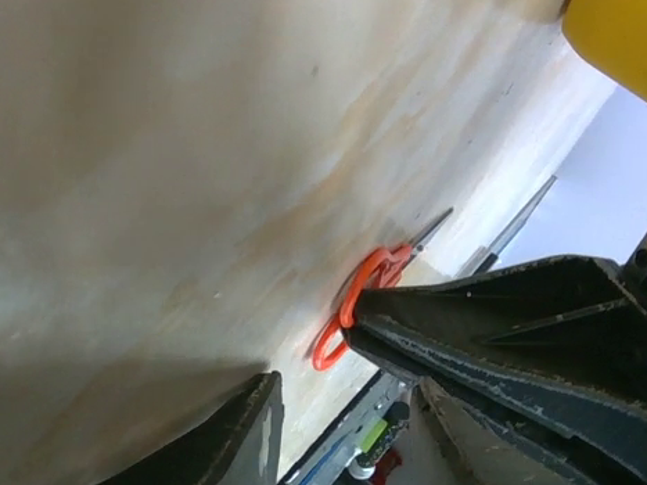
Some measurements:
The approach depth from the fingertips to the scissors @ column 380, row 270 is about 4.2 cm.
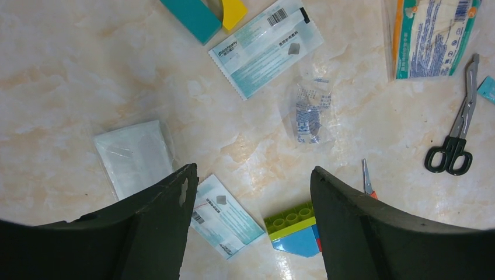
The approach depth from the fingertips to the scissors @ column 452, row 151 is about 10.9 cm.
